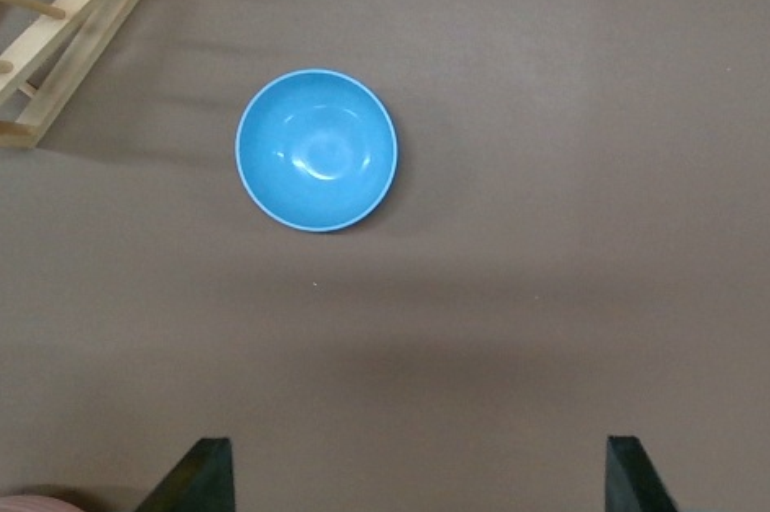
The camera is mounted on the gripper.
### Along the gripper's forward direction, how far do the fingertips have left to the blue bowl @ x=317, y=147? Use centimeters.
About 40.7 centimeters

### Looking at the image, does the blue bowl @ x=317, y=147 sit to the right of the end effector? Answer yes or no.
No

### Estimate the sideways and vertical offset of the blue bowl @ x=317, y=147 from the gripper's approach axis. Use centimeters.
Left by 11.9 centimeters, up by 8.4 centimeters

